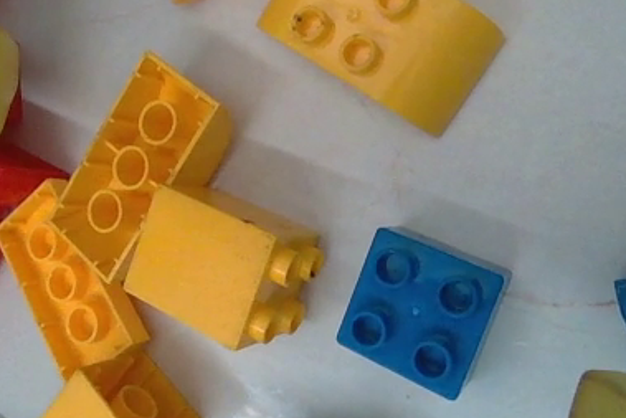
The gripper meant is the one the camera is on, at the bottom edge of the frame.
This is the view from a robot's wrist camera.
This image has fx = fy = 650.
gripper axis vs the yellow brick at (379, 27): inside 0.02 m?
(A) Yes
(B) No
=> B
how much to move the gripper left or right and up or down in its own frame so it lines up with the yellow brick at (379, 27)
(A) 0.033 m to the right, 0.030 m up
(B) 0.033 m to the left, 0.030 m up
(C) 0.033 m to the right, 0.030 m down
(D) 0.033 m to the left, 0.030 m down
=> A
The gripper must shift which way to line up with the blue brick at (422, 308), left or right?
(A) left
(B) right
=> B
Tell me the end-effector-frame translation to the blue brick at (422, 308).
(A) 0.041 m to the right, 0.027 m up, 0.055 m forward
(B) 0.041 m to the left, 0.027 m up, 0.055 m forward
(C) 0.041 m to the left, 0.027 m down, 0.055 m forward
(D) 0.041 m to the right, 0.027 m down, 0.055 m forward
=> D
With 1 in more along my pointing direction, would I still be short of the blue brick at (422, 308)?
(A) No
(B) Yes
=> B
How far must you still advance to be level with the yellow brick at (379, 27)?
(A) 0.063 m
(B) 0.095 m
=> B
